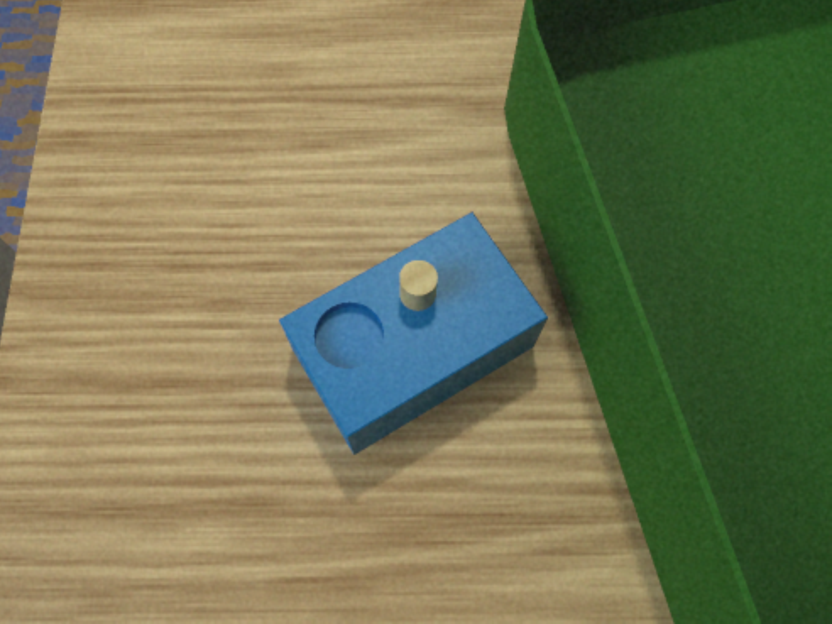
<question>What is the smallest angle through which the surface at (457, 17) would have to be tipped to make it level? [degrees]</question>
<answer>0°</answer>
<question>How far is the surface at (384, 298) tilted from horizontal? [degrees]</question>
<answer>0°</answer>
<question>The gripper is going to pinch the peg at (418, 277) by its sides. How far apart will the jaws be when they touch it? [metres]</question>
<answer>0.012 m</answer>
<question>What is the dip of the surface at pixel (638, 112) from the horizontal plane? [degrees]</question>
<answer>0°</answer>
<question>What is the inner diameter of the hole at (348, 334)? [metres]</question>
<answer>0.023 m</answer>
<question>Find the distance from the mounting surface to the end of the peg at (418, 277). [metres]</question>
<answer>0.014 m</answer>
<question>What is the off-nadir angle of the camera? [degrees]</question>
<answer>20°</answer>
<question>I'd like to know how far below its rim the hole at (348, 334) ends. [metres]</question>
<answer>0.005 m</answer>
